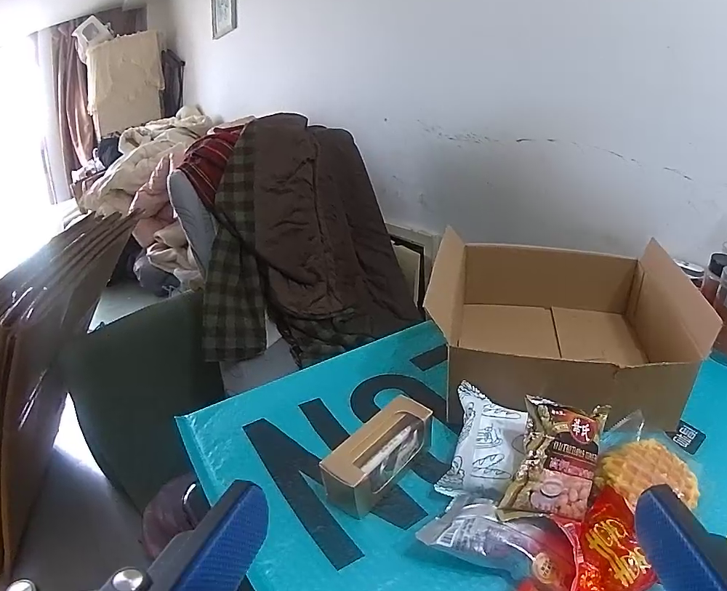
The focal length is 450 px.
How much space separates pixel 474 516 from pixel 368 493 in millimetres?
84

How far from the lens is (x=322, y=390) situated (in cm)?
45.0

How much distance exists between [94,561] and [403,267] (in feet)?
4.05

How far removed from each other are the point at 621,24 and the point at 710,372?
58.2 centimetres

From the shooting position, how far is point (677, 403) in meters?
0.33

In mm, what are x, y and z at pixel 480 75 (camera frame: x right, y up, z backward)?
(224, 473, -845)

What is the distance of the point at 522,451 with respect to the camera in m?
0.31

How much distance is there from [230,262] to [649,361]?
2.427ft

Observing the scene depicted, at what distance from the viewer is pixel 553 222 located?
82.1cm

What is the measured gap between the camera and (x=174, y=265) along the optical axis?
148.9cm

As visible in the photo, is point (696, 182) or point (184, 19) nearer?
point (696, 182)

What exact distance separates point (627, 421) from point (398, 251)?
0.91 metres

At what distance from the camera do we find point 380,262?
107.0 centimetres

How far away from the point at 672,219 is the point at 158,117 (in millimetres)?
2944

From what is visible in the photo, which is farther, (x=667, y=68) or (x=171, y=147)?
(x=171, y=147)

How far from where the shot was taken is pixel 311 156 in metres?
0.95

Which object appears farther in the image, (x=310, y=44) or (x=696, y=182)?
(x=310, y=44)

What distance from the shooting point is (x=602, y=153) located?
685 mm

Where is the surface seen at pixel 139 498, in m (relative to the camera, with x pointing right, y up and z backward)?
(-0.655, -0.529, -1.049)

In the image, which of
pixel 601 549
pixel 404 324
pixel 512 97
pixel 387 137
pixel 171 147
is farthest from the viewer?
pixel 171 147

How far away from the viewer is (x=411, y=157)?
1103mm

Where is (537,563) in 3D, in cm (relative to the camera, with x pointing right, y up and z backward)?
(10.5, -16.8, -22.8)

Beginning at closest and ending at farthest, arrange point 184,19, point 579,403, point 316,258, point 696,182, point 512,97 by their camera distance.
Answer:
point 579,403 < point 696,182 < point 512,97 < point 316,258 < point 184,19
